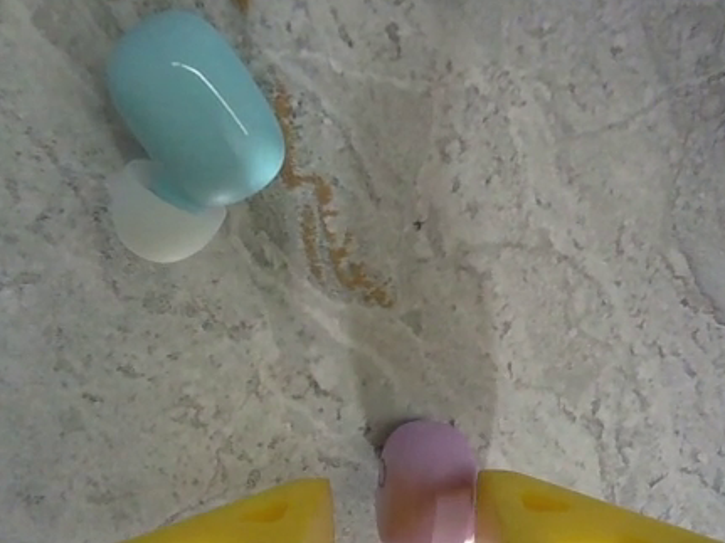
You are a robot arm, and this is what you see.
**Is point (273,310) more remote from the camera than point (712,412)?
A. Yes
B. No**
B

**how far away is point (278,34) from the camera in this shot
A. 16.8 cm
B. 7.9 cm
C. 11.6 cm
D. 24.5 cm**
B

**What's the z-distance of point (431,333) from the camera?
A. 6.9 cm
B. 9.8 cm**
B

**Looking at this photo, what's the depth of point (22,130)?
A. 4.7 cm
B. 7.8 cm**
B

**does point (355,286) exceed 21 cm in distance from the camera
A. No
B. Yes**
A

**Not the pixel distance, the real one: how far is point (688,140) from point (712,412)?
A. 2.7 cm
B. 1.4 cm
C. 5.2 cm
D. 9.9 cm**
C

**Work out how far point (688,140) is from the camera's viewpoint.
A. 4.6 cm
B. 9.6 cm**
B

